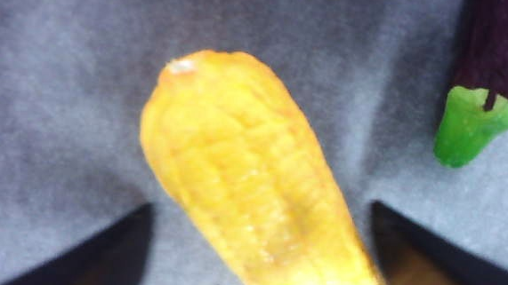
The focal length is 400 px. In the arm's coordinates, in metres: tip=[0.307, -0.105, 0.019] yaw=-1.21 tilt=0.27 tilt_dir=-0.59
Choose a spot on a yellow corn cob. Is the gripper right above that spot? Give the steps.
Yellow corn cob: at (230, 145)
Going straight down, the gripper lands at: (261, 214)
Offset right in the picture: about -0.014 m
Offset up in the picture: about 0.031 m
Picture right, in the arm's axes = (cos(yaw), sin(yaw)) = (cos(-1.21), sin(-1.21)) = (0.353, -0.936)
Picture up, in the arm's axes = (-sin(yaw), cos(yaw)) = (0.936, 0.353)
Move = offset right * picture right + offset up * picture up = -0.014 * (0.353, -0.936) + 0.031 * (0.936, 0.353) = (0.024, 0.024) m
New position = tip + move = (0.307, -0.105) + (0.024, 0.024) = (0.331, -0.081) m
Distance to move = sqrt(0.024^2 + 0.024^2) = 0.034 m
Lined up (within 0.02 m)? 0.034 >= 0.02, so no
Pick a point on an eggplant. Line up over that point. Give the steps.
Eggplant: at (493, 96)
Going straight down, the gripper lands at: (261, 214)
Offset right in the picture: about 0.072 m
Offset up in the picture: about 0.038 m
Picture right, in the arm's axes = (cos(yaw), sin(yaw)) = (cos(-1.21), sin(-1.21)) = (0.353, -0.936)
Picture up, in the arm's axes = (-sin(yaw), cos(yaw)) = (0.936, 0.353)
Move = offset right * picture right + offset up * picture up = 0.072 * (0.353, -0.936) + 0.038 * (0.936, 0.353) = (0.061, -0.054) m
New position = tip + move = (0.307, -0.105) + (0.061, -0.054) = (0.368, -0.159) m
Distance to move = sqrt(0.061^2 + (-0.054)^2) = 0.081 m
Lined up before moving (within 0.02 m)? 0.081 >= 0.02, so no
